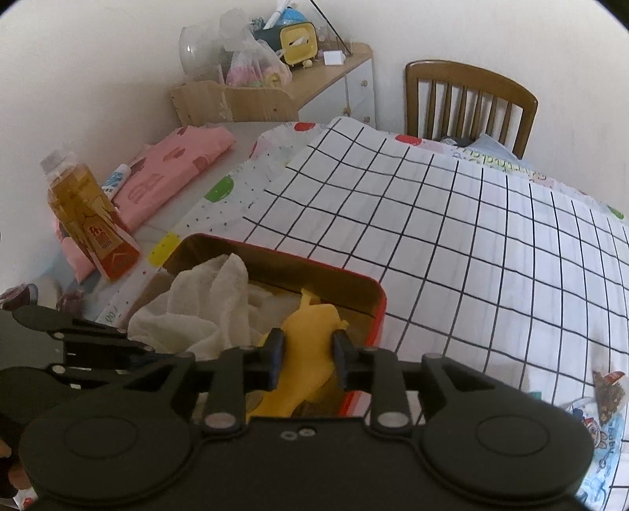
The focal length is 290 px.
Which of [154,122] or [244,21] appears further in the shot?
[154,122]

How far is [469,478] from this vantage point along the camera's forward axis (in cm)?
3.5

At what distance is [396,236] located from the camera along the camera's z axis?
11.56 inches

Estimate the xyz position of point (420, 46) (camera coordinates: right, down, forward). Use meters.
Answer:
(0.380, -0.748, 0.722)

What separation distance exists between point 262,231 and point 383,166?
0.607ft

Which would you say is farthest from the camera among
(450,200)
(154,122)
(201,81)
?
(154,122)

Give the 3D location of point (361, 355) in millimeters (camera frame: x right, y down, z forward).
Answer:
(19, 31, 100)

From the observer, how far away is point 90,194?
0.826 ft

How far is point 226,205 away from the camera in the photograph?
370 millimetres

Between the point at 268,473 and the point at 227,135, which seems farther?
the point at 227,135

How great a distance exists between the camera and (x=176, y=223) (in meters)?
0.366

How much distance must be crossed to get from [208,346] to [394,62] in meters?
1.072

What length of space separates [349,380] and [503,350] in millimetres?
188

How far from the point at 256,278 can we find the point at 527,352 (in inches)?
9.88

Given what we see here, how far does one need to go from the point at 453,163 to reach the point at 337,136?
172 millimetres

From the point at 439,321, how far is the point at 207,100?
0.599 meters

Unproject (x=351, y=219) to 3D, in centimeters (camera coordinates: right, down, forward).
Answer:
(4.9, -5.4, 31.7)

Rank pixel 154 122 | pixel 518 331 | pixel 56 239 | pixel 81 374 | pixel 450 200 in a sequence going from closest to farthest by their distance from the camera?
pixel 81 374 → pixel 518 331 → pixel 450 200 → pixel 56 239 → pixel 154 122

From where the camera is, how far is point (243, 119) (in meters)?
0.543

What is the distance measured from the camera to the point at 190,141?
1.557ft

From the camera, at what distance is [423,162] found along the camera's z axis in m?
0.364

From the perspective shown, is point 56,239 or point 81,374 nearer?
point 81,374

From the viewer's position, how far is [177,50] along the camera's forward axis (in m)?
0.534
